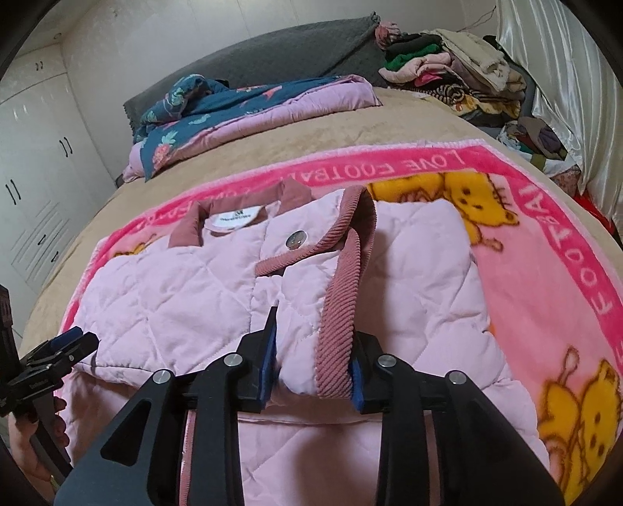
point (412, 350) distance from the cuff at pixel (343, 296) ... 0.083 meters
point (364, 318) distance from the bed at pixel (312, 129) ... 0.774 meters
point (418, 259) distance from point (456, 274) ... 0.035 meters
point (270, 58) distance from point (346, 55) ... 0.545 meters
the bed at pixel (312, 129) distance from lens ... 0.760 meters
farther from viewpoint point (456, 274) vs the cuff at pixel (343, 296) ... point (456, 274)
